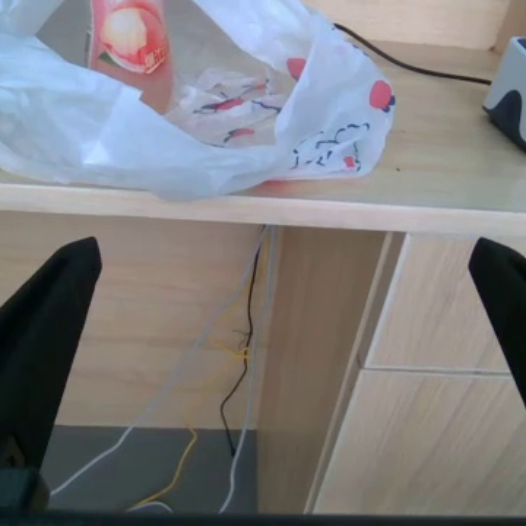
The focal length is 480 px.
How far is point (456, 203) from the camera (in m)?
0.305
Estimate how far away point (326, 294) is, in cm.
50.0
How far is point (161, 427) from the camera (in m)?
1.174
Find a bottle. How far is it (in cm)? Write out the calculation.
Position in the image: (129, 44)
Endpoints: (89, 56), (170, 56)
Apparent size = 170 - 89 = 81 px
Actual size ~ 6.0 cm
Depth = focal length * actual size / apparent size = 480 * 6.0 / 81 = 35.6 cm
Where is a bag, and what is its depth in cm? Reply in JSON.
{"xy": [281, 116], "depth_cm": 33.5}
